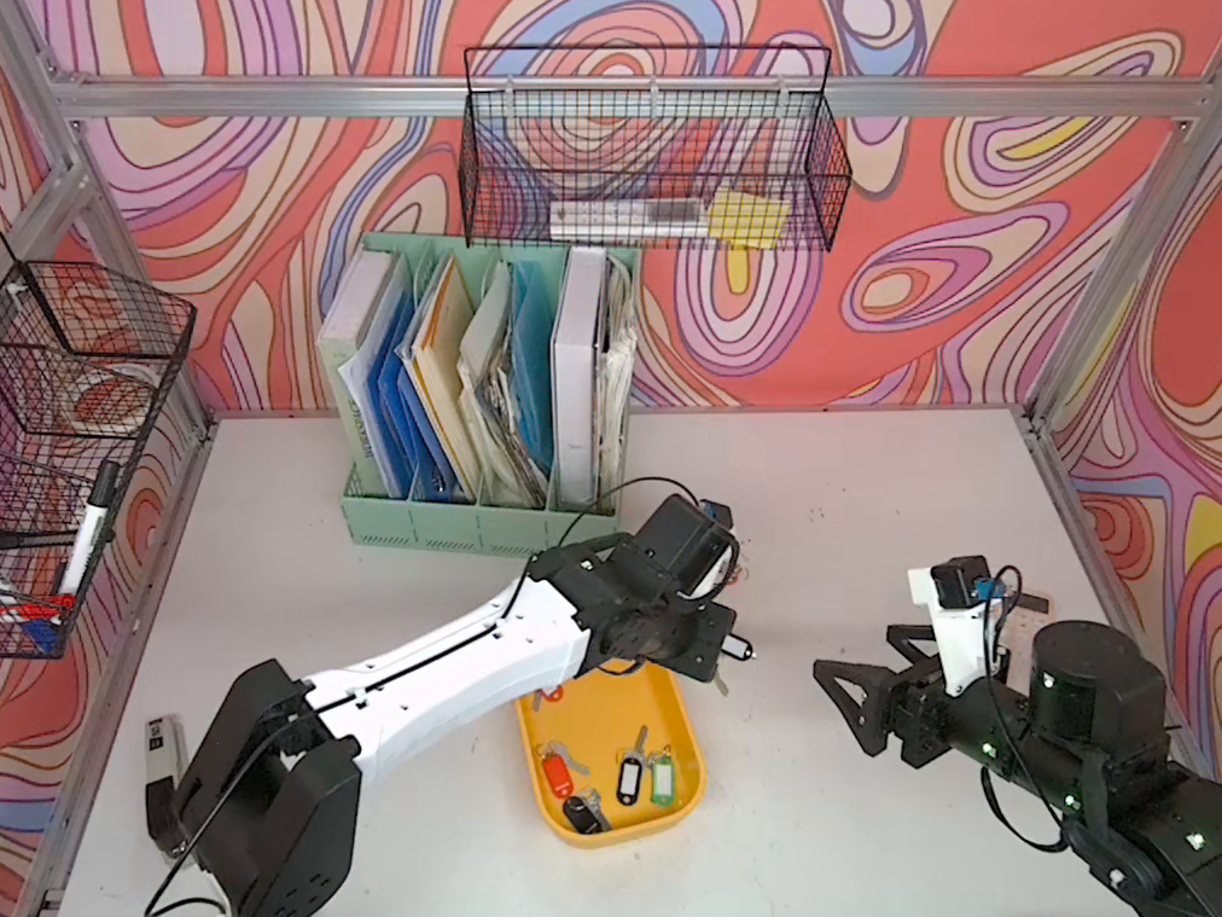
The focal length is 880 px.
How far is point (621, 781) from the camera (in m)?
0.90
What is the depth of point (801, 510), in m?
1.12
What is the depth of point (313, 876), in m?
0.47
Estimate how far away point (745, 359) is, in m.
1.21
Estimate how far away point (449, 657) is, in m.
0.52
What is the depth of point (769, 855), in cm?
86.0
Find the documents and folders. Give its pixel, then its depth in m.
(465, 382), 0.944 m
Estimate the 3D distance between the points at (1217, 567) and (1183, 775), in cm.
50.9
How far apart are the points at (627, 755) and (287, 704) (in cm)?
50.1
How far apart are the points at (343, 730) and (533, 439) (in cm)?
61.7
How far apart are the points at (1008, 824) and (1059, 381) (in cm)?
78.5
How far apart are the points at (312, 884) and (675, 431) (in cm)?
85.5
